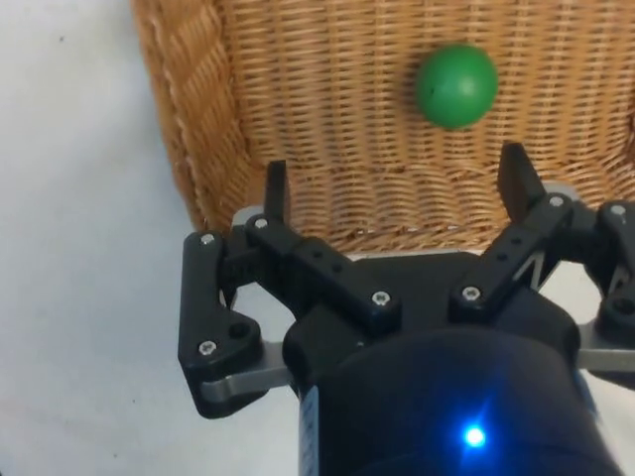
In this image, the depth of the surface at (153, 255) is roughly 17.4 in.
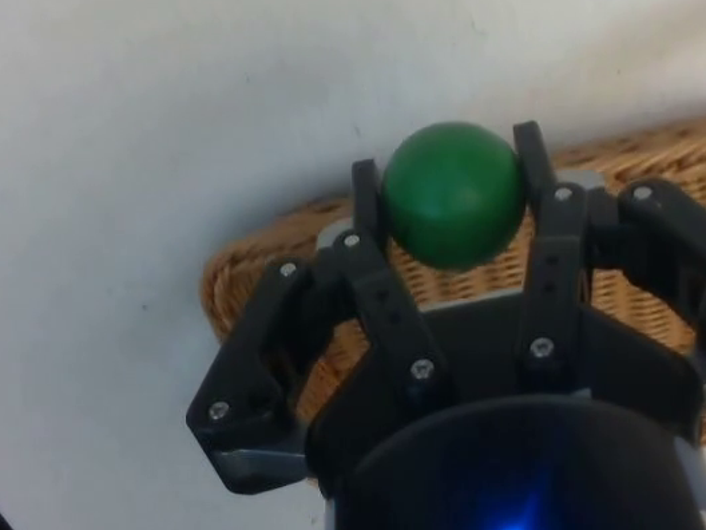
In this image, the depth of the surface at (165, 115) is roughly 15.8 in.
